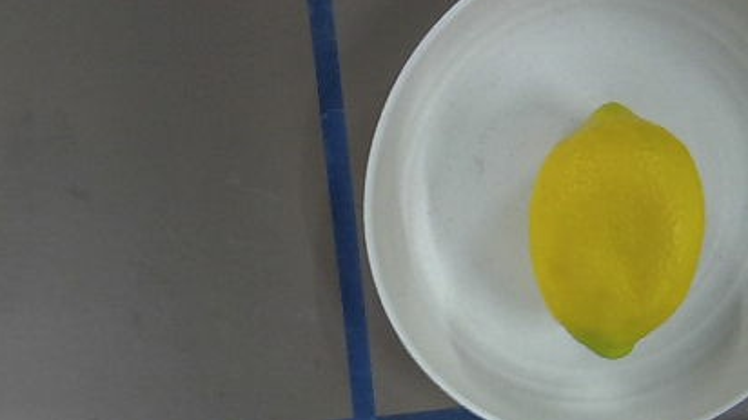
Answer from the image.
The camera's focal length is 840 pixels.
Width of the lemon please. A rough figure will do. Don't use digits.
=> Seven centimetres
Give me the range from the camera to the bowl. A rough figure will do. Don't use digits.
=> Thirty-four centimetres
